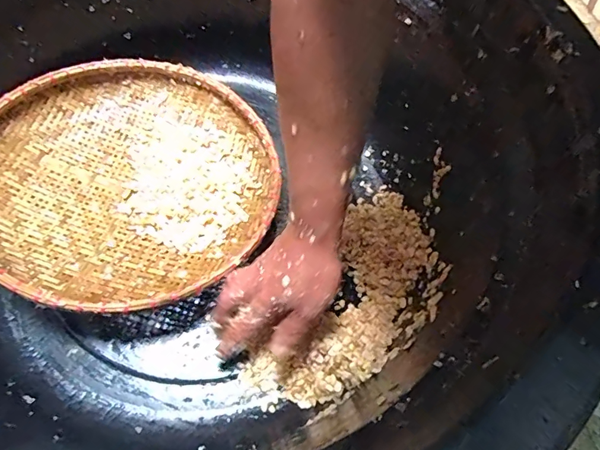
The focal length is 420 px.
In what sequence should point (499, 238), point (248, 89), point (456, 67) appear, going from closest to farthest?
point (499, 238)
point (456, 67)
point (248, 89)

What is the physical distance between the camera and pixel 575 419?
0.220 meters

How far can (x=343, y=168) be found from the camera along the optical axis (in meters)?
0.347

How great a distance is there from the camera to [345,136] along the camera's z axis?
335 millimetres

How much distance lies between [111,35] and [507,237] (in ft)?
1.785

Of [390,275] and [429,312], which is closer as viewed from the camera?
[429,312]

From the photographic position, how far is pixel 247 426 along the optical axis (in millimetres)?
423

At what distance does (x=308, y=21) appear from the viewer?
0.289 m

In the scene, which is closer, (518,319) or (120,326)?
(518,319)

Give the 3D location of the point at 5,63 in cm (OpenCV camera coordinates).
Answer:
(-34.9, -19.0, 48.0)

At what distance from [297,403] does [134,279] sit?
0.225m

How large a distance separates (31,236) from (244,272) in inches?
10.23

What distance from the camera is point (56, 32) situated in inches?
20.10

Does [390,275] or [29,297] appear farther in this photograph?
[390,275]

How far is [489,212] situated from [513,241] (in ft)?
0.182

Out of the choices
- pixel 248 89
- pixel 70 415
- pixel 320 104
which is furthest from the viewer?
pixel 248 89

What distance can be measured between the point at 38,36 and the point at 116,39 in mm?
100

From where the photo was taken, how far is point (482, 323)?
1.035 ft

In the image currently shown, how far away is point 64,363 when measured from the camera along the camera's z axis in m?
0.435

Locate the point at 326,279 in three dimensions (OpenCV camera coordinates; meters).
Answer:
(0.023, 0.048, 0.374)

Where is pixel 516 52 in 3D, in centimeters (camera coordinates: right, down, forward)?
(20.2, -16.2, 40.8)

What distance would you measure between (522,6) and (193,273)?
42.1cm

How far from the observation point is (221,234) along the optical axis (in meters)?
0.518
